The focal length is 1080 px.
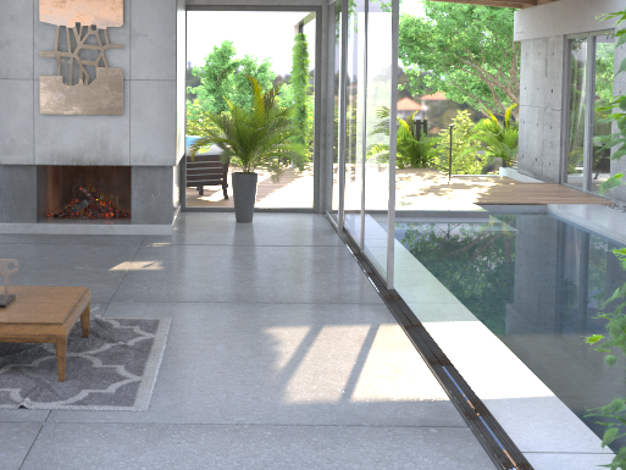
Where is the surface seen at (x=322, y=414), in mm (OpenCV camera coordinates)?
(45, 933, 5761)

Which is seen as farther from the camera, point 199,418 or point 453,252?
point 453,252

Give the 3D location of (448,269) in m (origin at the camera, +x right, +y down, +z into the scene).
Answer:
(1.28, 0.32, 10.55)

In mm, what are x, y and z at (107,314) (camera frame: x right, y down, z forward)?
(-1512, 586, 7945)

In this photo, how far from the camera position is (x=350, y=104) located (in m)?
11.9

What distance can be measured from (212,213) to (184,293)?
5237mm

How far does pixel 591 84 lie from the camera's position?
16869mm

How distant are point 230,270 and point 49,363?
3458 millimetres

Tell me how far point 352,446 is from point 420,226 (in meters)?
8.39

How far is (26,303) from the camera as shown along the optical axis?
659 cm

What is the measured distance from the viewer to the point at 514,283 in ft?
32.4

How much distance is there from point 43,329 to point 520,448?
2.66 metres

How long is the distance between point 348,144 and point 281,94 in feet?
6.90

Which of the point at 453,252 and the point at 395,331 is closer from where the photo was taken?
the point at 395,331

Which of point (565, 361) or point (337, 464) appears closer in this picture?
point (337, 464)

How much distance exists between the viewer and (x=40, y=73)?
11.6 meters

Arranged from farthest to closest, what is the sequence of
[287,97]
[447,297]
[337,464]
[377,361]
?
[287,97], [447,297], [377,361], [337,464]

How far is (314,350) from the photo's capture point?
7063mm

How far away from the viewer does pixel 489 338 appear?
7539mm

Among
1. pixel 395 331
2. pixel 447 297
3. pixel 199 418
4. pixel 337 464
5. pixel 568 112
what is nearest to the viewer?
pixel 337 464

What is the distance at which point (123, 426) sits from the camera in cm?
545

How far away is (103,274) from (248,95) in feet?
16.4

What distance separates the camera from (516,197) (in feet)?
53.3
